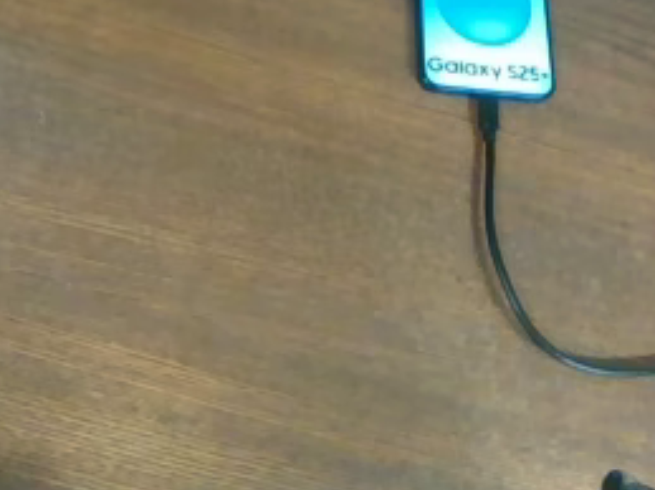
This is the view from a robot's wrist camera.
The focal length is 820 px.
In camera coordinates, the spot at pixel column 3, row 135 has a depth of fifteen inches.
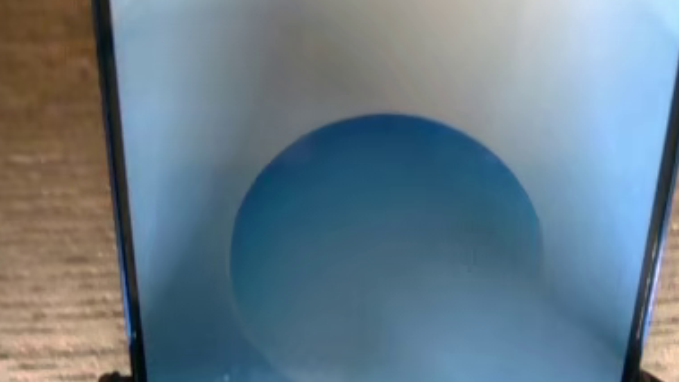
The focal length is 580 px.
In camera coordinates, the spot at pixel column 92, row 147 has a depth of three inches.
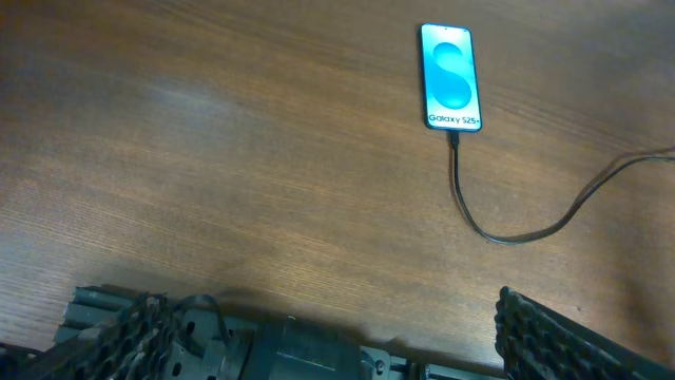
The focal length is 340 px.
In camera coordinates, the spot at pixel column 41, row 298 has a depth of thirteen inches.
